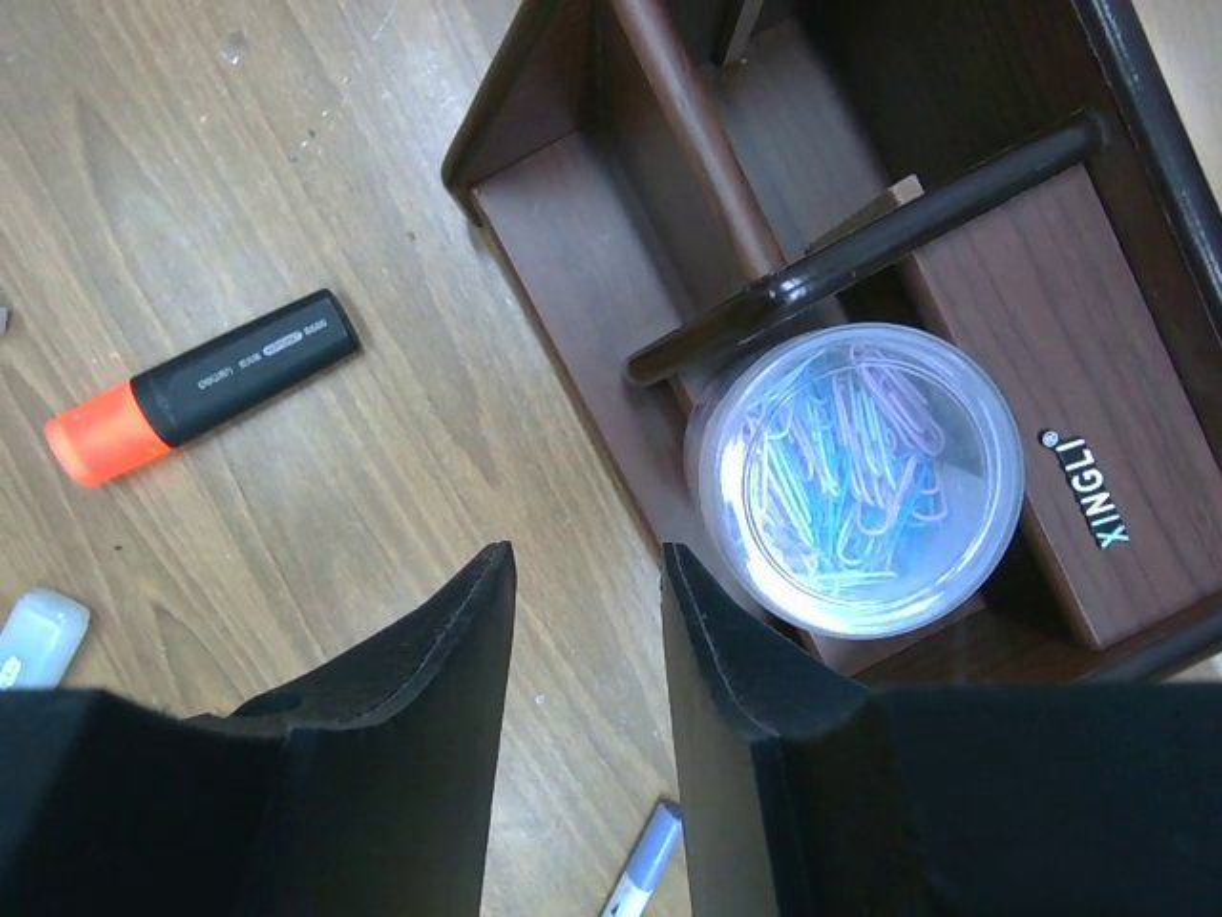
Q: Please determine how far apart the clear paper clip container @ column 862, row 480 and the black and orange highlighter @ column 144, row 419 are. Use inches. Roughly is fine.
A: 9 inches
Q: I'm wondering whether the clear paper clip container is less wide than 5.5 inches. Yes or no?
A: yes
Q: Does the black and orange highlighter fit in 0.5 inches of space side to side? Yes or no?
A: no
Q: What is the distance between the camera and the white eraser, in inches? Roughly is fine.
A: 10 inches
